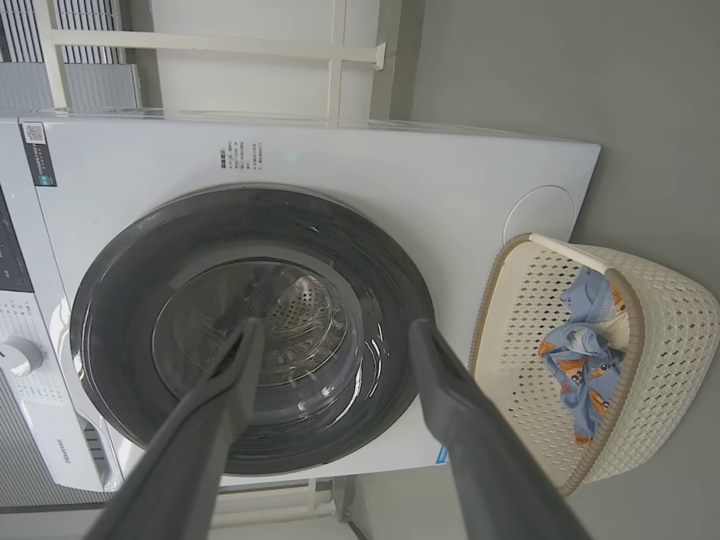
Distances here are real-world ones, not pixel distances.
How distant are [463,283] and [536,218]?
0.127 meters

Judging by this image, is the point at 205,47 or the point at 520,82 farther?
the point at 205,47

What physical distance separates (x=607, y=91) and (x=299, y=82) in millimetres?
881

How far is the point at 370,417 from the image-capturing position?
0.562m

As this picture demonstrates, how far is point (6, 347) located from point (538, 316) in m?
0.718

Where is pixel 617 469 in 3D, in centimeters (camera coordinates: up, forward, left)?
(-21.5, 41.8, -27.6)

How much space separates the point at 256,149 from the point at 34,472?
183.0 centimetres

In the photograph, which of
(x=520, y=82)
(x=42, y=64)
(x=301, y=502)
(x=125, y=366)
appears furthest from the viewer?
(x=301, y=502)

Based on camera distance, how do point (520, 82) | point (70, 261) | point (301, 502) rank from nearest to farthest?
1. point (70, 261)
2. point (520, 82)
3. point (301, 502)

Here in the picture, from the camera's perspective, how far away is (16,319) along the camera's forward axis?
16.30 inches

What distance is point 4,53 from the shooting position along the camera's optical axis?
0.863 m

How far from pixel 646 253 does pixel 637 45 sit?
245 mm

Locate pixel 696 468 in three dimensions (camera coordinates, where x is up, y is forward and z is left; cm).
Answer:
(-20.5, 40.0, -34.7)

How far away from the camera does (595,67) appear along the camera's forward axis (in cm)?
51.4

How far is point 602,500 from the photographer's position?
1.680ft

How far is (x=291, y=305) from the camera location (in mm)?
550

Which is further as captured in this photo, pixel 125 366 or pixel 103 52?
pixel 103 52

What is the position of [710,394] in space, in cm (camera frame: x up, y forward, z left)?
(-12.4, 38.9, -34.9)

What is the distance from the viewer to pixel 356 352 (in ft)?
1.810

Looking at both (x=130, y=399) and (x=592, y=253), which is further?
(x=130, y=399)

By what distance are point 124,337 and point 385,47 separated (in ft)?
3.475

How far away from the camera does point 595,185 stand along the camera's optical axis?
51.9cm

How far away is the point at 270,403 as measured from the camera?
581mm
